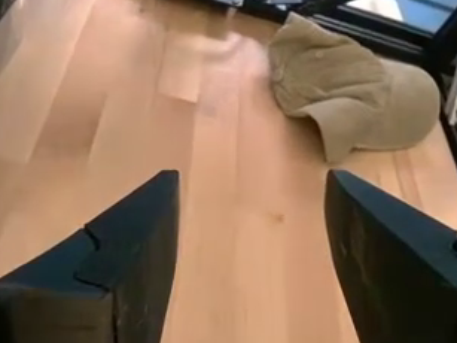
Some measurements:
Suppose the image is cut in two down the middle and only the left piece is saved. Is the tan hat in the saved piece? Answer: No
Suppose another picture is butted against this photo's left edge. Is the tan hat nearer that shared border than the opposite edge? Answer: No
